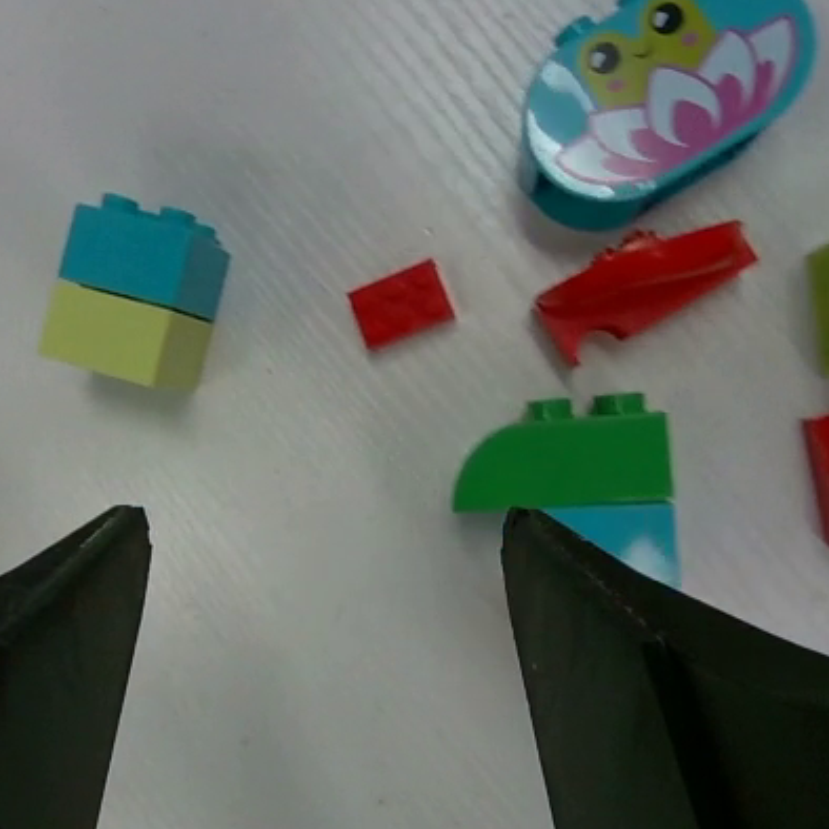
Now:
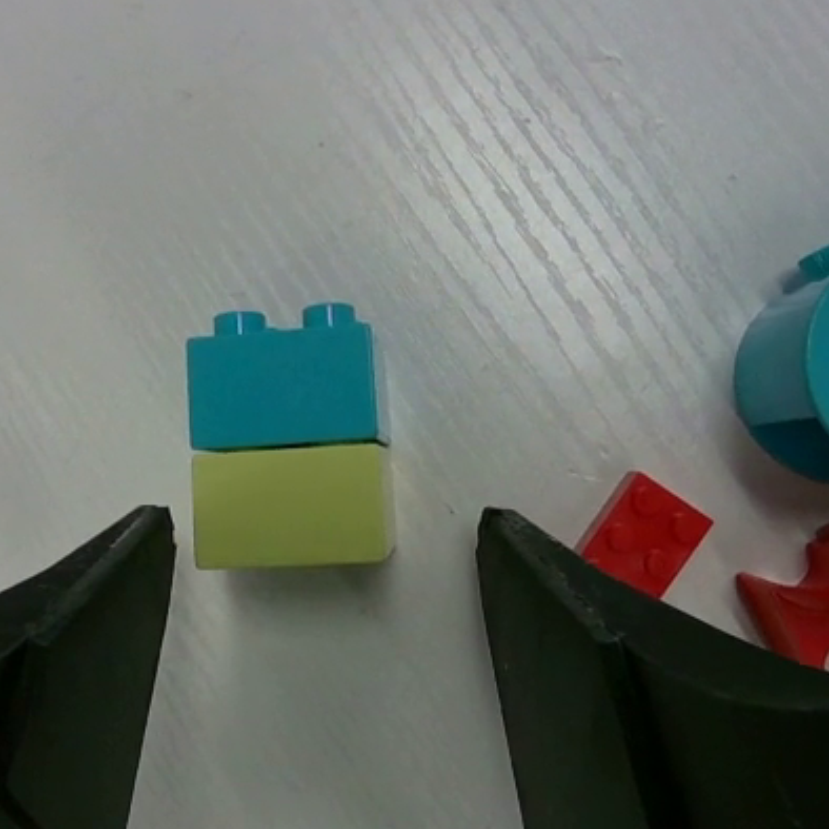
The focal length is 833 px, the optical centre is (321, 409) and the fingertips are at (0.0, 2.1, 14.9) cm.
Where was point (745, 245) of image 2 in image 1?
[519, 65]
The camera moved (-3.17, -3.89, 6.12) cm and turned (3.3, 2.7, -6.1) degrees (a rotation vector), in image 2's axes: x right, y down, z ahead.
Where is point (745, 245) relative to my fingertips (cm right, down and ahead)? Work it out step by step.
Same point in image 1: (519, 65)
Lens distortion: small
Corrected for the turn = (519, 65) rotated by (-3.3, -2.7, 6.1) degrees = (506, 143)
Parallax in x = 506 - 745 = -239 px
Pixels from centre = 506 - 321 = 185 px
Depth = (focal length * move right - pixels from centre * move ahead) / parallax = (833 * (-3.17) - 185 * 6.12) / (-239) = (-2640.61 - 1132.2) / (-239) = -3772.81 / (-239) = 15.8 cm
Right of the camera: about 8.2 cm
Down from the camera: about -3.1 cm
Offset = (right, down, depth) - fingertips = (8.2, -3.1, 15.8) - (0.0, 2.1, 14.9) = (8.2, -5.2, 0.9) cm
If I closed now, would that point be between the fingertips? no
